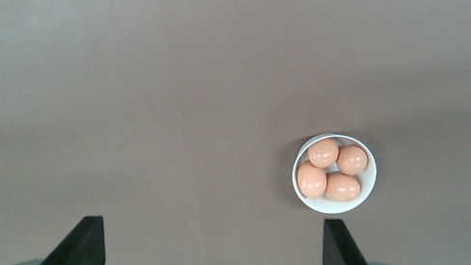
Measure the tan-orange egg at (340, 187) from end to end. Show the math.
Real size: about 4.6 cm
Edges: (327, 185), (360, 190)
Apparent size = sqrt((360 - 327)^2 + (190 - 185)^2) = 33 px
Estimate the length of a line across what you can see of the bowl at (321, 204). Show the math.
Real size: about 11.4 cm
Edges: (334, 133), (334, 213)
Apparent size = 213 - 133 = 80 px
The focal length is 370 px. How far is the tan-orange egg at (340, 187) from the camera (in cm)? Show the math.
Distance = focal length * real size / apparent size = 370 * 4.6 / 33 = 51.6 cm
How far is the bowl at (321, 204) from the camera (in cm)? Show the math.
Distance = focal length * real size / apparent size = 370 * 11.4 / 80 = 52.7 cm
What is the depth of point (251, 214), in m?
0.583
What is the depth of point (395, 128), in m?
0.555
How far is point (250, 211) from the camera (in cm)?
58.2
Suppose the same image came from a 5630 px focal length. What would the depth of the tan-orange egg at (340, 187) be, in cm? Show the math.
Distance = focal length * real size / apparent size = 5630 * 4.6 / 33 = 784.8 cm
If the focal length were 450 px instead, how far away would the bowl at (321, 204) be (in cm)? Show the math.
Distance = focal length * real size / apparent size = 450 * 11.4 / 80 = 64.1 cm
